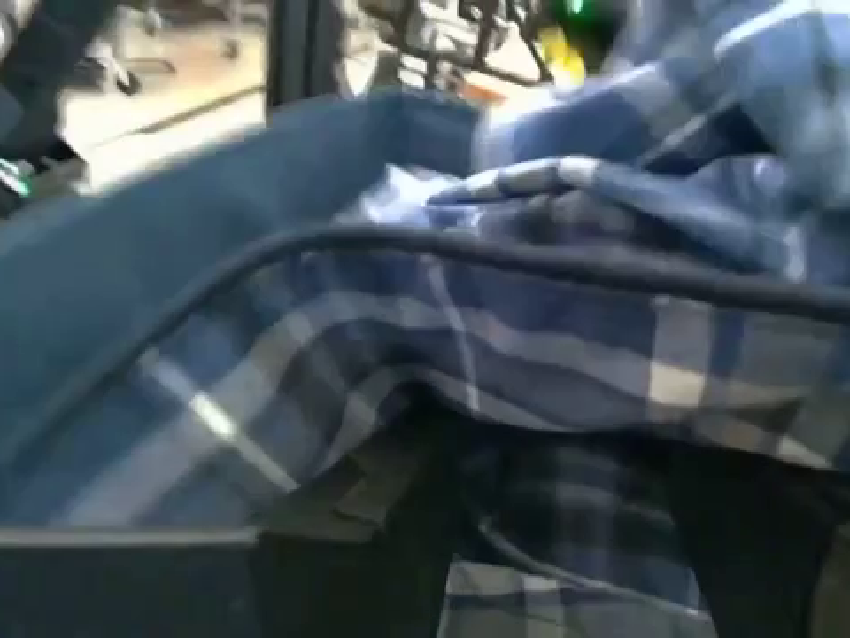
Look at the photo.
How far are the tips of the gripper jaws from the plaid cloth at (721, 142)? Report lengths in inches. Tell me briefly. My estimate: 2.2 in.
